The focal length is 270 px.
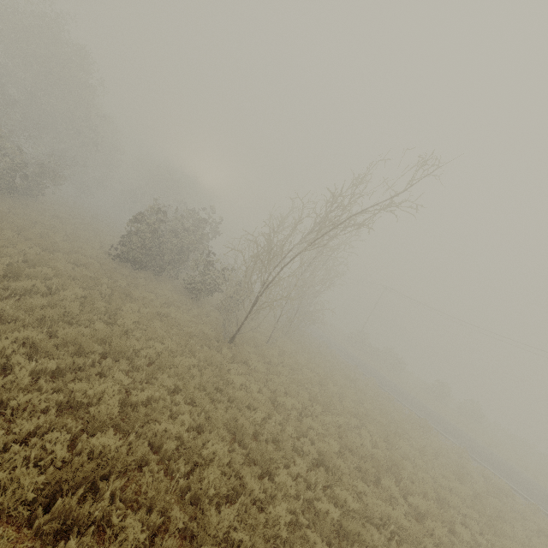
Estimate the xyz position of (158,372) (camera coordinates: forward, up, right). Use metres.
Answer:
(8.53, -3.05, -3.59)

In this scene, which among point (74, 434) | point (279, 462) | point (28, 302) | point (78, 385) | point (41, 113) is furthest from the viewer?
point (41, 113)

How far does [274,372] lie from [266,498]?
24.7ft

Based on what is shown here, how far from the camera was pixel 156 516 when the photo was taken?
471 cm

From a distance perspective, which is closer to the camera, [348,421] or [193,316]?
[348,421]

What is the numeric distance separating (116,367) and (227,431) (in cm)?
365

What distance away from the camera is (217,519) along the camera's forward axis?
4609 millimetres

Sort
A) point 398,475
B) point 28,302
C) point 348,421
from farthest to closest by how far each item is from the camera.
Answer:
point 348,421 → point 398,475 → point 28,302

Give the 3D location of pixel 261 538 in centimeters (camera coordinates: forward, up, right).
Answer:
(468, -452, -21)

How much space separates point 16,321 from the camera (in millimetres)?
6961

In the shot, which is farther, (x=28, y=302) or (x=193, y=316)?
(x=193, y=316)

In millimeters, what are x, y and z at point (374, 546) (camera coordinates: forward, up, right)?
(6312, -6283, 2318)

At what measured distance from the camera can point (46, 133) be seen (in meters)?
33.0

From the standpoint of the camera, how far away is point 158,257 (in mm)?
21078

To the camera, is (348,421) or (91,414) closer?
(91,414)

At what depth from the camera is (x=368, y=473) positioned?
362 inches

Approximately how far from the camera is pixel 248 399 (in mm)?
9539

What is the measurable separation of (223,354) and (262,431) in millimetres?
4742

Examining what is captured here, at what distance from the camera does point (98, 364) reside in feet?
24.9

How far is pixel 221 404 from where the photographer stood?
8.59 metres
